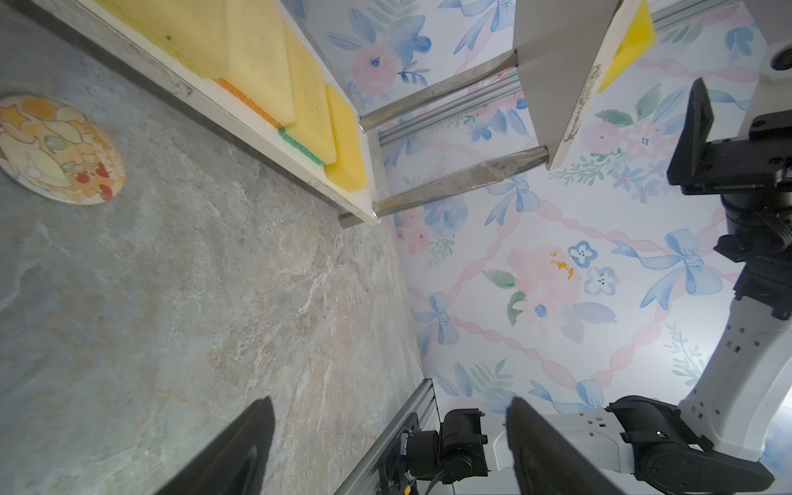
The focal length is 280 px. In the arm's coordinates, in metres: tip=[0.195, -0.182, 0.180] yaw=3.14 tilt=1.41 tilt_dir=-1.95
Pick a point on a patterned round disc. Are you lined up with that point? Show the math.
Patterned round disc: pixel (81, 177)
Where the gripper would land, going straight down: (86, 450)
Gap right in the picture ≈ -0.078 m
Gap up in the picture ≈ 0.119 m
Picture right, in the arm's axes = (cos(yaw), sin(yaw)) = (cos(3.14), sin(3.14)) = (-1.000, 0.002)
Picture up, in the arm's axes = (-sin(yaw), cos(yaw)) = (-0.002, -1.000)
Move = gap right × picture right + gap up × picture up = -0.078 × (-1.000, 0.002) + 0.119 × (-0.002, -1.000) = (0.078, -0.119) m
New position = tip + move = (0.195, -0.182) + (0.078, -0.119) = (0.273, -0.301) m
Length of the move = √(0.078² + (-0.119)²) = 0.142 m
Lined up (within 0.02 m)? 0.142 ≥ 0.02, so no
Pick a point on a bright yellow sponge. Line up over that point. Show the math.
Bright yellow sponge: pixel (182, 26)
Where the gripper would land, going straight down: (86, 450)
Gap right in the picture ≈ -0.103 m (measured in the arm's xy plane; from this camera angle, the point appears right of the landing spot)
Gap up in the picture ≈ 0.176 m
Picture right, in the arm's axes = (cos(yaw), sin(yaw)) = (cos(3.14), sin(3.14)) = (-1.000, 0.002)
Picture up, in the arm's axes = (-sin(yaw), cos(yaw)) = (-0.002, -1.000)
Move = gap right × picture right + gap up × picture up = -0.103 × (-1.000, 0.002) + 0.176 × (-0.002, -1.000) = (0.103, -0.176) m
New position = tip + move = (0.195, -0.182) + (0.103, -0.176) = (0.298, -0.358) m
Length of the move = √(0.103² + (-0.176)²) = 0.204 m
Lined up to begin with (within 0.02 m)? 0.204 ≥ 0.02, so no
